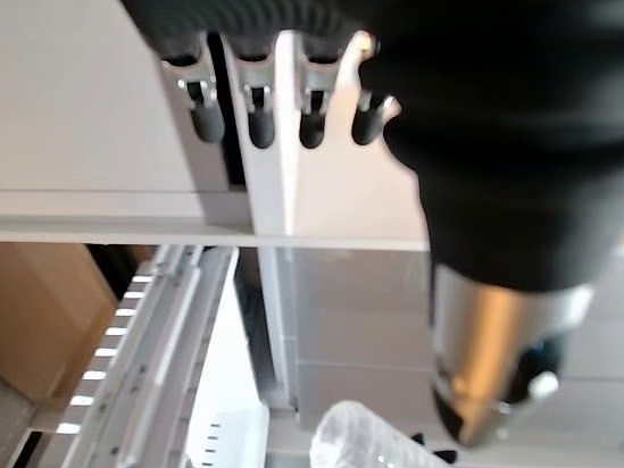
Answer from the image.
what is distance of the spot at pixel 129,376 to the camera
Answer:
About 31.9 centimetres
is the camera less than 59 centimetres away from the spot at pixel 188,209
Write 1 for yes and 0 for no.
Answer:
1
Depth reading at the spot at pixel 31,126?
Answer:
About 30.0 centimetres
